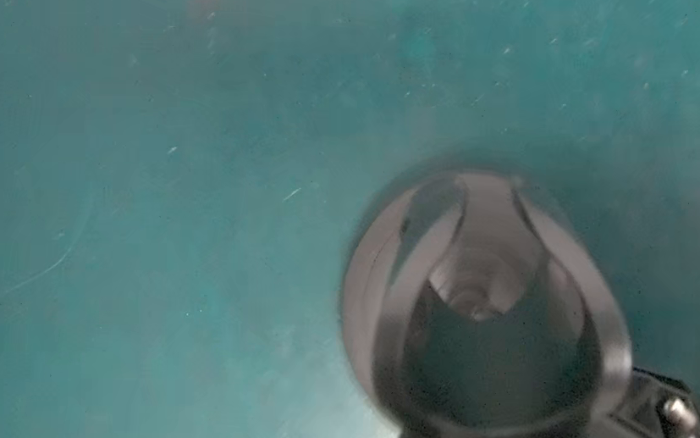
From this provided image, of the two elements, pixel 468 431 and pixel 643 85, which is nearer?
pixel 468 431

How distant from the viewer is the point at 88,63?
301 millimetres

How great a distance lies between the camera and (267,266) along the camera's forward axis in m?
0.29

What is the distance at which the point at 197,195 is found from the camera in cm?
29.2

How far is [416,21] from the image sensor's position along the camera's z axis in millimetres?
265

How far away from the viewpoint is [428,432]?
0.08 metres

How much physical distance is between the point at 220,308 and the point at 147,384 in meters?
0.04

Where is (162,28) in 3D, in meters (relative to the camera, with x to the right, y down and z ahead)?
(-0.088, -0.088, 0.293)

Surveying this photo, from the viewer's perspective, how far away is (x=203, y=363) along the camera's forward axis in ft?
0.97

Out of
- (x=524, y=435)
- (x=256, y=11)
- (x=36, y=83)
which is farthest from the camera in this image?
(x=36, y=83)

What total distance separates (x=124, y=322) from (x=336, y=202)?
0.11m

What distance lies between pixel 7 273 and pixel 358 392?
0.558 feet

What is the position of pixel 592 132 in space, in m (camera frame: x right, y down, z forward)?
(0.114, -0.037, 0.249)

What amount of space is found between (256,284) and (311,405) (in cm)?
5.7

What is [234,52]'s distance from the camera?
0.937 ft

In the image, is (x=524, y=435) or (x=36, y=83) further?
(x=36, y=83)

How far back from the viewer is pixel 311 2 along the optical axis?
27.6 cm

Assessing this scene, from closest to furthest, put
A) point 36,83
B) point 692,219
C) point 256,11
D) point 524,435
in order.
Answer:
1. point 524,435
2. point 692,219
3. point 256,11
4. point 36,83

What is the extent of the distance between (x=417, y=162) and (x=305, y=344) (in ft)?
0.30

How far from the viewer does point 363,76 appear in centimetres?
27.2

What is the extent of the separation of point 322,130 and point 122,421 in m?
0.15

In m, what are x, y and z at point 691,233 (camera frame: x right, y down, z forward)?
(0.158, 0.008, 0.241)

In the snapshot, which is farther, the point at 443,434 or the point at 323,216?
the point at 323,216
